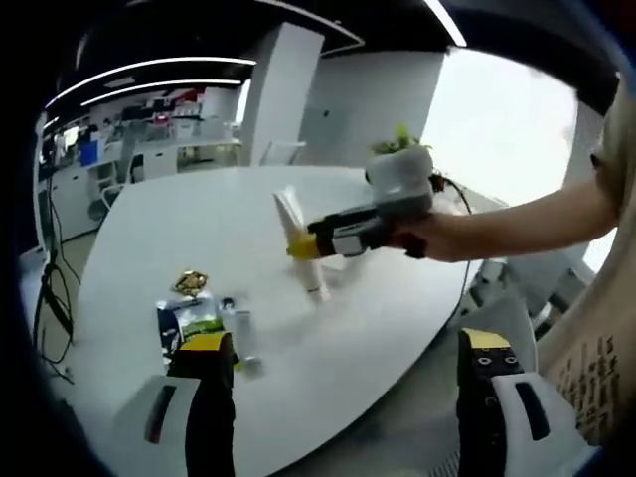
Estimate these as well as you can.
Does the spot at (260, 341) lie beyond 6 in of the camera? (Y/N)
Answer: Y
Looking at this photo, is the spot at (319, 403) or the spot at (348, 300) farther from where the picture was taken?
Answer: Comparing the spot at (319, 403) with the spot at (348, 300), the object at greater depth is the spot at (348, 300).
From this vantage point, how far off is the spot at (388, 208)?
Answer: From where the picture was taken, the spot at (388, 208) is about 8.7 in away.
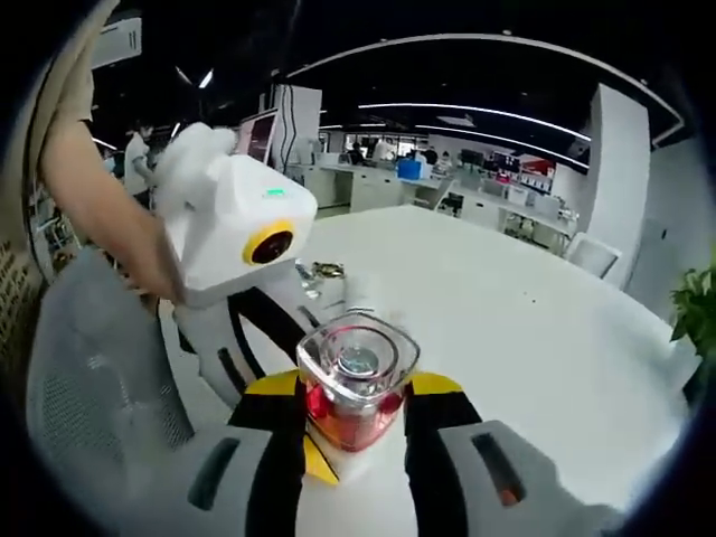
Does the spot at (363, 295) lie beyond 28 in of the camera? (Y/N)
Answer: N
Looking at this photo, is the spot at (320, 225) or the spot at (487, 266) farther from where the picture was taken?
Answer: Comparing the spot at (320, 225) with the spot at (487, 266), the object at greater depth is the spot at (320, 225).
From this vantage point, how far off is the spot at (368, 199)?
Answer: From where the picture was taken, the spot at (368, 199) is about 119.0 in away.
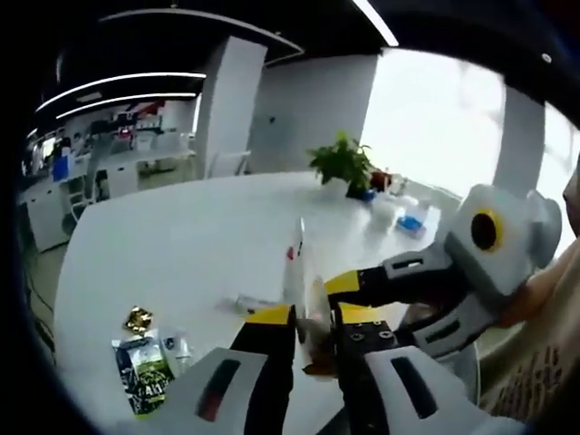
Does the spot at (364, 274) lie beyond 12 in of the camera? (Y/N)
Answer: N
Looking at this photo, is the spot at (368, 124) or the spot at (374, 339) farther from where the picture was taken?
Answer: Comparing the spot at (368, 124) with the spot at (374, 339), the object at greater depth is the spot at (368, 124).
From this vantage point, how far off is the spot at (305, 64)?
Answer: From where the picture was taken, the spot at (305, 64) is about 92.6 in away.
